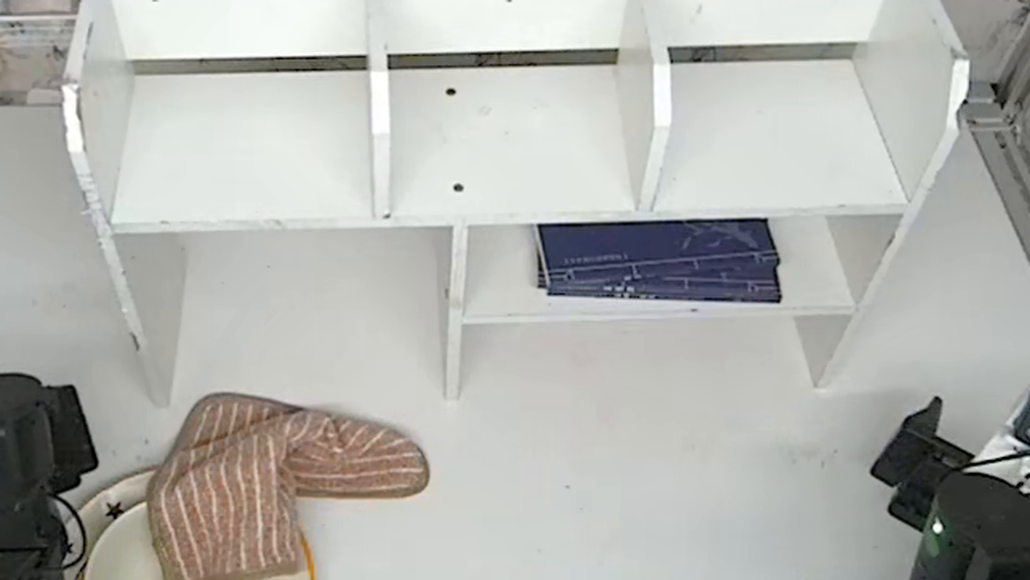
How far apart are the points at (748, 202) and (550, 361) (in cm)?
27.4
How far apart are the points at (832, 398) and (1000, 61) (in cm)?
48.7
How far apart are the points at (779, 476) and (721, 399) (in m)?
0.079
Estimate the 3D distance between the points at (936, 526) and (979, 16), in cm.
69.2
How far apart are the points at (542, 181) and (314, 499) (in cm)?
31.7
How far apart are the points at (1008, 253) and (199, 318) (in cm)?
76.1
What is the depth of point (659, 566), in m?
0.908
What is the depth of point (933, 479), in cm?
81.4
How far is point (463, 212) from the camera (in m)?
0.816
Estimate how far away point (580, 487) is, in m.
0.950
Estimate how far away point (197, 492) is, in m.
0.860
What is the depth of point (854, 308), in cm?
91.9
